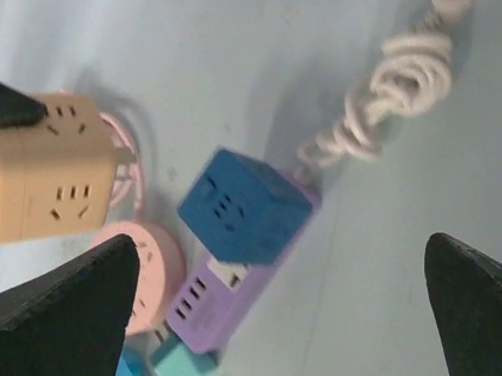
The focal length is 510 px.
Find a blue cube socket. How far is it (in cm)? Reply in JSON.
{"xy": [244, 210], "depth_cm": 33.1}
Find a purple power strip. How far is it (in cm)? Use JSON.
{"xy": [223, 287], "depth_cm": 40.2}
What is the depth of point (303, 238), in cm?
40.9
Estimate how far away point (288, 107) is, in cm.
43.0
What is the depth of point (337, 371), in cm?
38.3
